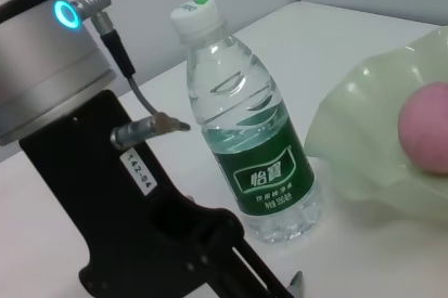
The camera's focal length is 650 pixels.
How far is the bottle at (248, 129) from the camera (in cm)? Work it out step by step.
Actual size ~ 17.7 cm
Edge pixels: (189, 2), (298, 235)
Size in the image = sqrt((298 - 189)**2 + (235 - 2)**2) = 257 px
Depth = focal length * actual size / size in the image = 650 * 17.7 / 257 = 44.8 cm
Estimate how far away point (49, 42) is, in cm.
28.7
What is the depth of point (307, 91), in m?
0.664
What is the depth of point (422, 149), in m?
0.440
